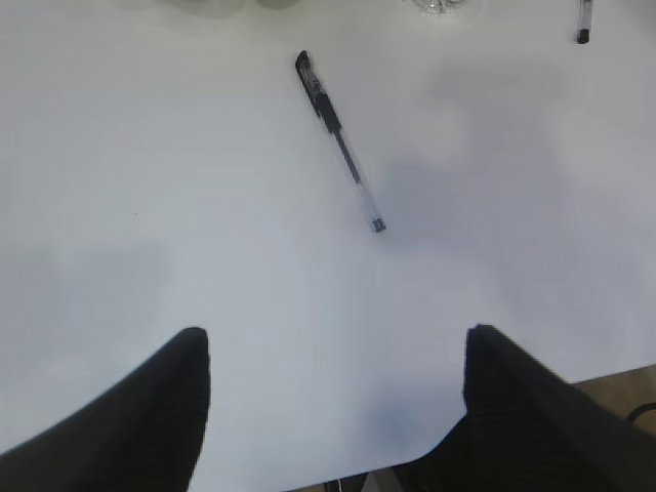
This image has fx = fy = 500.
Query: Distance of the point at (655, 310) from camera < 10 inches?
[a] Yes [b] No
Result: [b] No
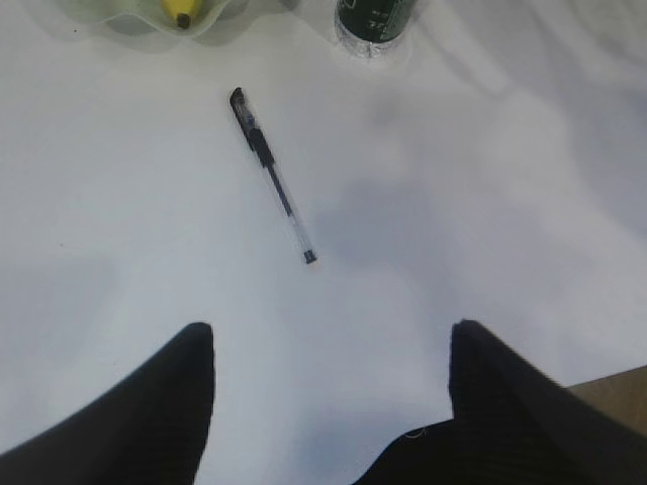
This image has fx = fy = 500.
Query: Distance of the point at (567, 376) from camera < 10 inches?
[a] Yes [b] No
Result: [b] No
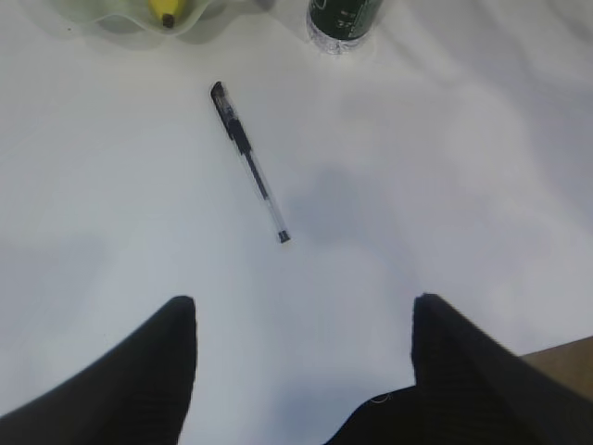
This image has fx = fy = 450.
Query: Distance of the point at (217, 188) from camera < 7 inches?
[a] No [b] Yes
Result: [a] No
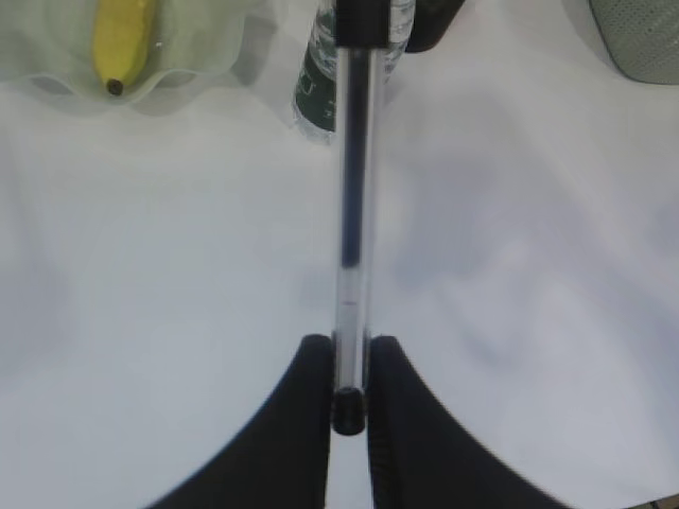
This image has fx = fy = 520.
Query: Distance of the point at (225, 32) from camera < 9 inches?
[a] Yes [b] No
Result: [b] No
